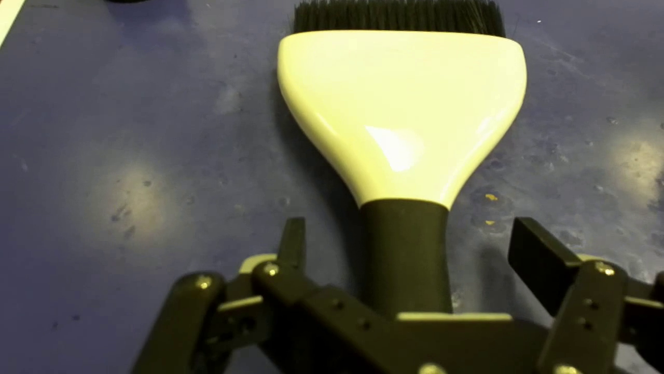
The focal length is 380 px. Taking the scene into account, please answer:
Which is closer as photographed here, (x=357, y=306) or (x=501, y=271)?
(x=357, y=306)

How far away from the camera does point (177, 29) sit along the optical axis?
28.0cm

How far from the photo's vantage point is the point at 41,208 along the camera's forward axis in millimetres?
191

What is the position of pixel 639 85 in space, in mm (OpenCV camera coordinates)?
(190, -63, 238)

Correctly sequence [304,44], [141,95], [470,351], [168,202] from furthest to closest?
[141,95] → [304,44] → [168,202] → [470,351]

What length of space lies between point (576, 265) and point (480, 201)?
70mm

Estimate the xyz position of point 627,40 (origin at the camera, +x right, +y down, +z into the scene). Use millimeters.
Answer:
(203, -102, 265)

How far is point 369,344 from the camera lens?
7.8cm

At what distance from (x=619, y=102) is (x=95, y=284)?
29.8 centimetres

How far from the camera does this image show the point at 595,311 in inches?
3.48

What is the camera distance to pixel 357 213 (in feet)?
0.61

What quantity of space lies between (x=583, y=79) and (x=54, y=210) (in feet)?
1.02

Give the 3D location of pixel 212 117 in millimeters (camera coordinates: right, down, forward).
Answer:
(-73, -42, 226)

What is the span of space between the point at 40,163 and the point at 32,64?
0.10m

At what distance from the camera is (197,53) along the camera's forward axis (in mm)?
262

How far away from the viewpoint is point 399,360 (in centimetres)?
7.2

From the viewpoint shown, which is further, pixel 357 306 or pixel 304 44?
pixel 304 44

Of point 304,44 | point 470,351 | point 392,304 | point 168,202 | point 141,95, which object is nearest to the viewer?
point 470,351

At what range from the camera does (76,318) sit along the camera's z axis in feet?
0.52

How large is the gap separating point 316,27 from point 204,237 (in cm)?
15.2

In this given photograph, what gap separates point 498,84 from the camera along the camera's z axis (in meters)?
0.19

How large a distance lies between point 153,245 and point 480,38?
0.668 feet

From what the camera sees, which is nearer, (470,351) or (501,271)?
(470,351)
